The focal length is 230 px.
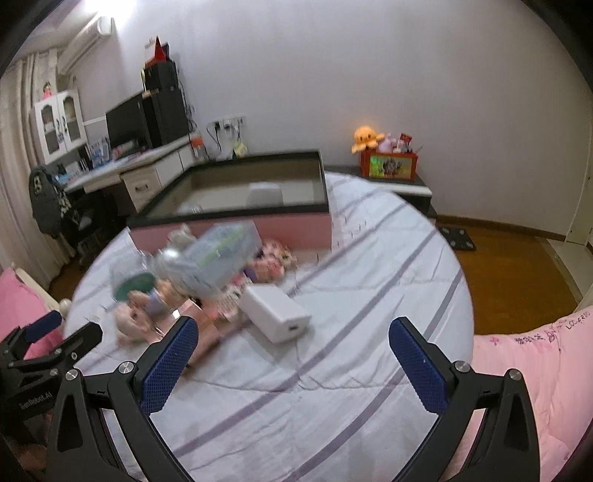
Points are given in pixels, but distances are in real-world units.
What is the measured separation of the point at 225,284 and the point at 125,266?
0.118m

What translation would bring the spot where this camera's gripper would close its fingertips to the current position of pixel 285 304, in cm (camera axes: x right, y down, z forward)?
(-0.6, 0.4, 5.1)

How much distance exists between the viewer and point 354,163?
139.2 centimetres

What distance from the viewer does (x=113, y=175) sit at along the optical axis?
3.486ft

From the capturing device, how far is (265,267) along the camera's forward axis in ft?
0.751

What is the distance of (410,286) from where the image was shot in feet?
0.683

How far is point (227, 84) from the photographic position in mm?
1148

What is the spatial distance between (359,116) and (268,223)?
4.338ft

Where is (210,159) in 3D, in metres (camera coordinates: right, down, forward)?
(-0.593, -0.690, 1.496)

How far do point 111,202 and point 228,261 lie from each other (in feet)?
6.843

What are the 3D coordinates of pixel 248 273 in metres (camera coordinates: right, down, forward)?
(-0.045, 0.020, 0.230)

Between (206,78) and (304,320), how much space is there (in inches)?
65.14

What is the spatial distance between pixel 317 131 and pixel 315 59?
49.7 cm

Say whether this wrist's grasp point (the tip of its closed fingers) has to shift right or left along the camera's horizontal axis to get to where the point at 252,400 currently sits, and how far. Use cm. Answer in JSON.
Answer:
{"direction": "left", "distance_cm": 3.0}

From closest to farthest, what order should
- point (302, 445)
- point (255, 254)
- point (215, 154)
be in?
point (302, 445), point (255, 254), point (215, 154)

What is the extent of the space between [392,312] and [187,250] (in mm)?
204

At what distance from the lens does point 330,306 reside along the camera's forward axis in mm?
203

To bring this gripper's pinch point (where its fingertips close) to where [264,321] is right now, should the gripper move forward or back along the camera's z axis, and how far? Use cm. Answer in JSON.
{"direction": "forward", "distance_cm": 4.1}

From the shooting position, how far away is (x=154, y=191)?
1.119 meters

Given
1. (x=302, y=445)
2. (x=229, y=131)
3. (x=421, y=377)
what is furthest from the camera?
(x=229, y=131)

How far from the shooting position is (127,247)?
317 mm

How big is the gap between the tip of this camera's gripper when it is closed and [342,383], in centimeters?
7.0

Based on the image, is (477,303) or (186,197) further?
(477,303)

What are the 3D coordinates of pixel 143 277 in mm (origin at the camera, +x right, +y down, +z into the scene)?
(-149, 24, 194)

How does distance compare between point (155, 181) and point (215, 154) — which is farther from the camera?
point (215, 154)

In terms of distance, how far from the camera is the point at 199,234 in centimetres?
26.5

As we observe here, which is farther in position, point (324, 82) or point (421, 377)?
point (324, 82)
